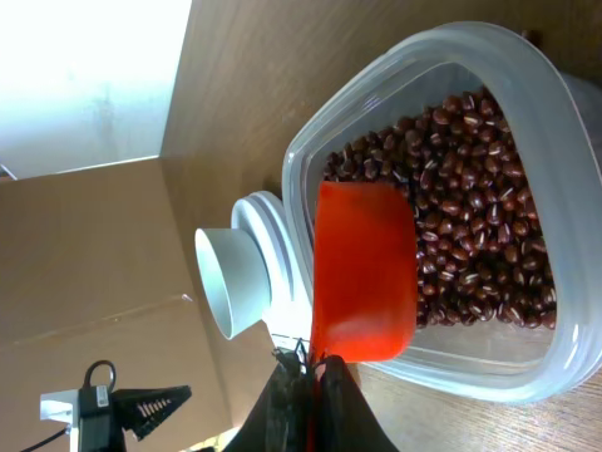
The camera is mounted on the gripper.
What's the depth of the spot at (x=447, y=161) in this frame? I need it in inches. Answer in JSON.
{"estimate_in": 6.4}

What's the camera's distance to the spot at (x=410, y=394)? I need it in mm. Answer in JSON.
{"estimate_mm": 301}

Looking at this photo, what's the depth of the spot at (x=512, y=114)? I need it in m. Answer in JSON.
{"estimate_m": 0.096}

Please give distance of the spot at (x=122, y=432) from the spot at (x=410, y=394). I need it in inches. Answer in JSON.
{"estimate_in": 11.8}

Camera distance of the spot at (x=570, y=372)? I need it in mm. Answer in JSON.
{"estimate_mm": 100}

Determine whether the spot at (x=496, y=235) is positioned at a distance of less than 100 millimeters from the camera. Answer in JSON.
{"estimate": false}

